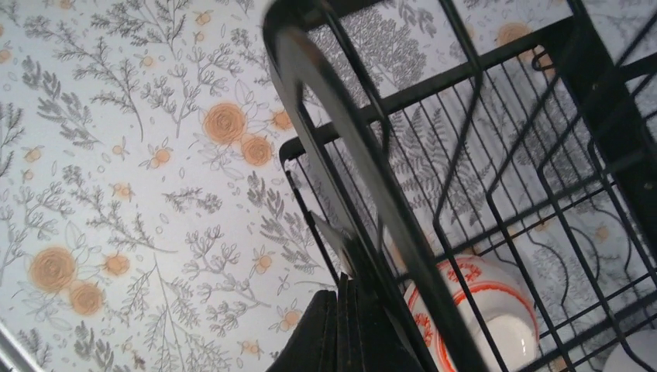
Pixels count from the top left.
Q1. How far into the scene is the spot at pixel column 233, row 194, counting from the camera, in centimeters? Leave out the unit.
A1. 31.1

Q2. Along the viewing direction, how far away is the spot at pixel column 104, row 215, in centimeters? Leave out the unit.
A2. 30.4

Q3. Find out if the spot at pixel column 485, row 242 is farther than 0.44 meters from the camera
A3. No.

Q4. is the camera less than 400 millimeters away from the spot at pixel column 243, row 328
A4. Yes.

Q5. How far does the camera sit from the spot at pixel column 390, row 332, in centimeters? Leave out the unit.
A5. 6.3

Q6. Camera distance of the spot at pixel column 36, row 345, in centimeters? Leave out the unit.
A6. 29.2

